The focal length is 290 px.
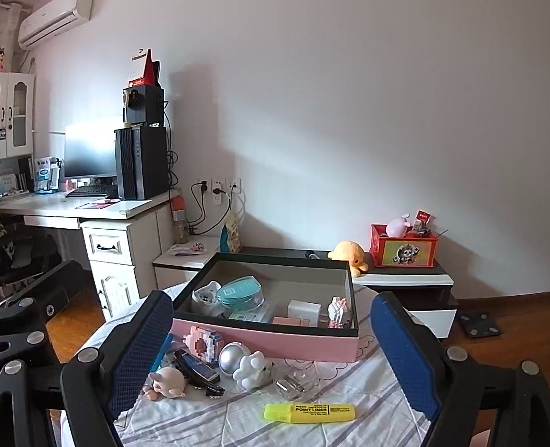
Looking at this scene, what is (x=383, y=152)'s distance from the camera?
1452 mm

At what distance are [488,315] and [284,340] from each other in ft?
5.943

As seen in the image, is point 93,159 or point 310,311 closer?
point 310,311

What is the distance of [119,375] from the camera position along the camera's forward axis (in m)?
0.064

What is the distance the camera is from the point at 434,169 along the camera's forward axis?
1.431 metres

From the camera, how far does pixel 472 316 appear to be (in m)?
1.482

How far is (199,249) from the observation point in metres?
1.440

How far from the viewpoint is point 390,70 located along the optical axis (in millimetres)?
1337

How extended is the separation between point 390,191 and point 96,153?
5.654ft

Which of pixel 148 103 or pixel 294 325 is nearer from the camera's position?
pixel 294 325

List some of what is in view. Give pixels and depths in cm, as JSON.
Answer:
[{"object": "small doll", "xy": [166, 382], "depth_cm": 29.1}, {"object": "silver ball", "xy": [232, 355], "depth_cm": 34.2}, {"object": "low cabinet", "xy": [398, 278], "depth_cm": 127.2}, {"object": "teal round case", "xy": [240, 292], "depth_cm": 44.2}, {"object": "pink box", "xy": [266, 342], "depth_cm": 38.1}, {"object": "yellow highlighter", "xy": [308, 413], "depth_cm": 27.3}]

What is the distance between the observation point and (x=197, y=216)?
165.5cm

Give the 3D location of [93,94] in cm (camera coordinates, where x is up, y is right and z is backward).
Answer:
(88.3, -124.3, -157.9)

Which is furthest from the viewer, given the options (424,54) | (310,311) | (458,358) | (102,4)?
(102,4)

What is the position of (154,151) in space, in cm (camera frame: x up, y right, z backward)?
(37.2, -62.0, -139.1)

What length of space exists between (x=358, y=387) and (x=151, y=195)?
53.35 inches

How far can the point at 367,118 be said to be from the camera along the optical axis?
1422mm

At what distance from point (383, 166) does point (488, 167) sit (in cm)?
68.8
